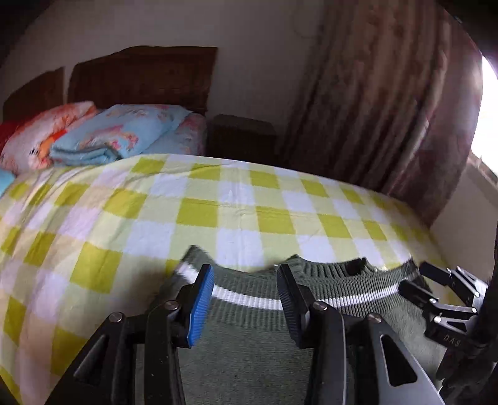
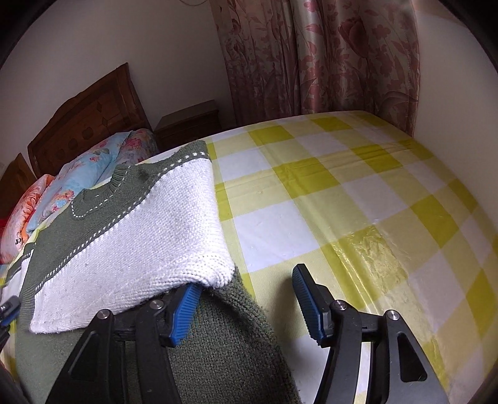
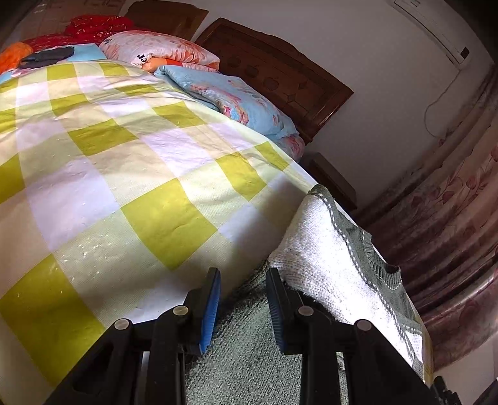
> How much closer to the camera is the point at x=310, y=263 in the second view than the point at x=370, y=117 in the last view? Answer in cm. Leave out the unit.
111.4
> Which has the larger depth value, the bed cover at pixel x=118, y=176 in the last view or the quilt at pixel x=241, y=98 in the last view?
quilt
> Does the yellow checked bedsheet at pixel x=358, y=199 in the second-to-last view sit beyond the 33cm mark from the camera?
no
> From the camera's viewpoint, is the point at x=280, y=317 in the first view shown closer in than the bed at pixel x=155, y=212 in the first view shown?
yes
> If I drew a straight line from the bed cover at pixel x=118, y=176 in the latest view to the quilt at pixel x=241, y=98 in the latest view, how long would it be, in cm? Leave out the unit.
77.0
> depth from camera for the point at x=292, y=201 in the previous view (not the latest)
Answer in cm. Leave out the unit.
16.8
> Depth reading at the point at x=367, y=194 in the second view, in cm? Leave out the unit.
15.8
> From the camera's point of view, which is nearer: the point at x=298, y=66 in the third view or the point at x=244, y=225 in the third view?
point at x=244, y=225 in the third view
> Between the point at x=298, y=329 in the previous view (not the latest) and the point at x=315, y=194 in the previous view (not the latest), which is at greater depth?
point at x=315, y=194 in the previous view (not the latest)
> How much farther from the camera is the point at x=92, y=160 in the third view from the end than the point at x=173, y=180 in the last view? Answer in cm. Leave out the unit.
42.1
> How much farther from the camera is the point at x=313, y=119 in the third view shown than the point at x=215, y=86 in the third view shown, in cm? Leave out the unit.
63.9
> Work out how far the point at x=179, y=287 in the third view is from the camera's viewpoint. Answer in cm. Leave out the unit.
10.7
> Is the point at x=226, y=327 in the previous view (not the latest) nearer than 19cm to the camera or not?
yes
